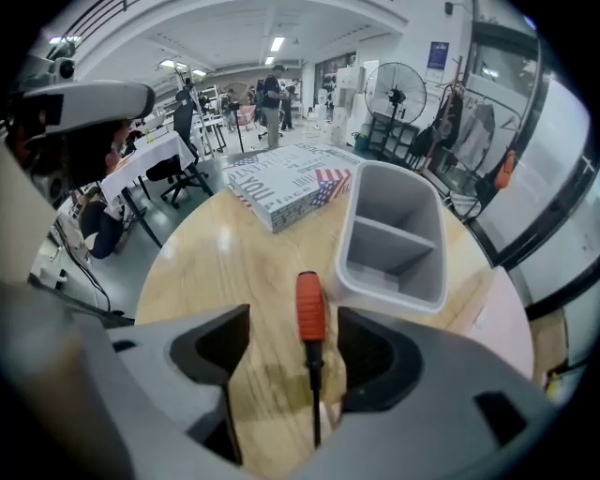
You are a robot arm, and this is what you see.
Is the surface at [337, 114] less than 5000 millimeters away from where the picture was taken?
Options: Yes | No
Yes
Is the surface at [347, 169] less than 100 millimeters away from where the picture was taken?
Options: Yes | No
No
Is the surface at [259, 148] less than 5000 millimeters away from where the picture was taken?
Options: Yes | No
Yes
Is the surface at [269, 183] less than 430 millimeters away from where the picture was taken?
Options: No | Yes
Yes
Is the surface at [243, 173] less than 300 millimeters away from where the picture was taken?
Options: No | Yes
Yes
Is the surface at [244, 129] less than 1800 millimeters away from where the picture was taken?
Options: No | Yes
No
